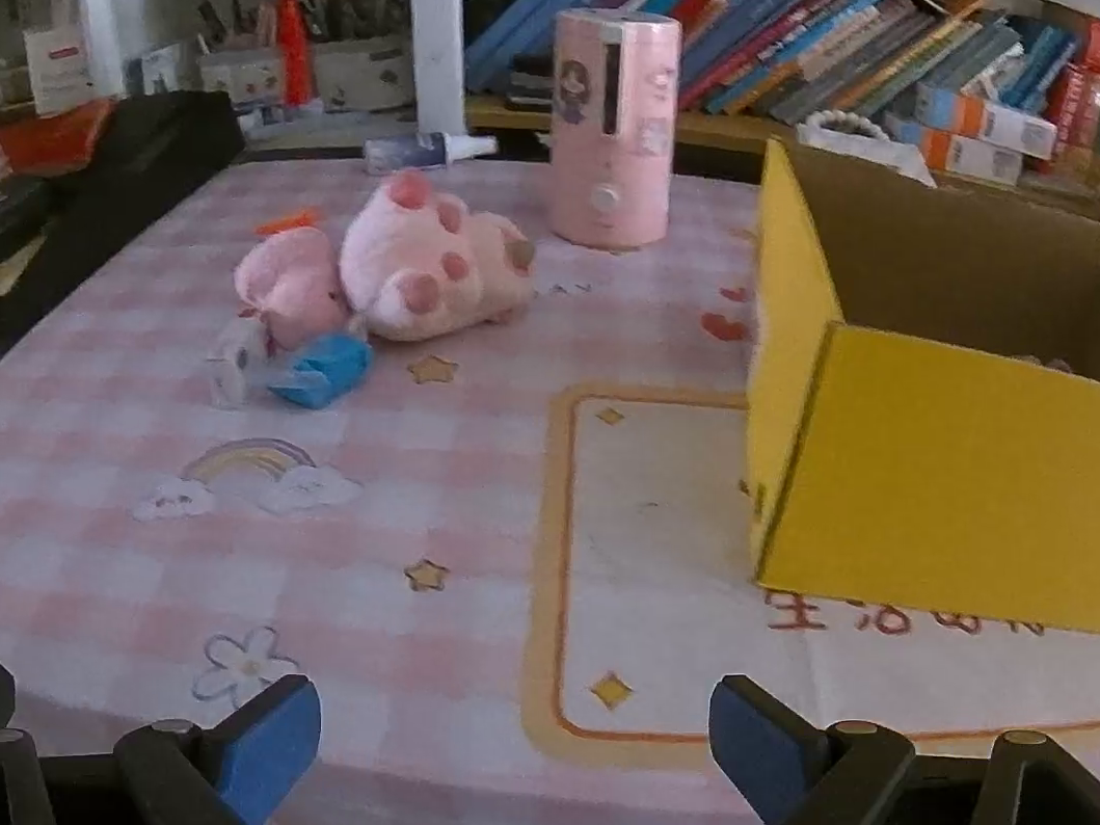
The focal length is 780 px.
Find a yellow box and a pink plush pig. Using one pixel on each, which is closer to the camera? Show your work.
Yellow box: at (921, 467), depth ≈ 23.5 cm
Pink plush pig: at (431, 265), depth ≈ 37.8 cm
Depths: 23.5 < 37.8
Closer to the camera: yellow box
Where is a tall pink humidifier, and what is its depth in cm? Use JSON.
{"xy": [616, 58], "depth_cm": 42.5}
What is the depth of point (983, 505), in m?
0.239
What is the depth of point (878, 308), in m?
0.410
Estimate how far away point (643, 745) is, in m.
0.242
